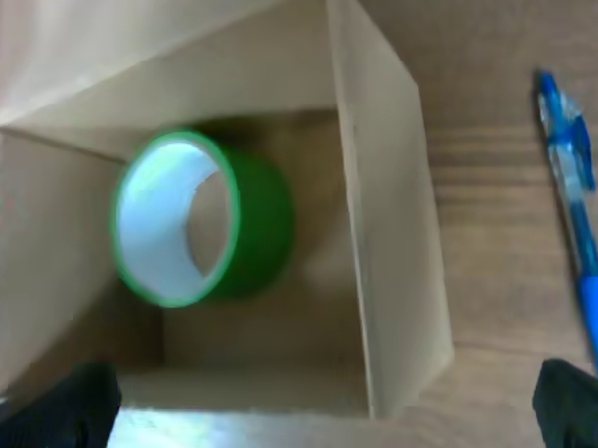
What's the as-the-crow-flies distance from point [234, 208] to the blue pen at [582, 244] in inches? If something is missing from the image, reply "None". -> 6.0
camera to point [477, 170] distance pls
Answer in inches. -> 7.9
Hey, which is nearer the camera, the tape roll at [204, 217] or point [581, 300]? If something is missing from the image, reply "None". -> point [581, 300]
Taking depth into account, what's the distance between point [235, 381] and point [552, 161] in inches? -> 6.9
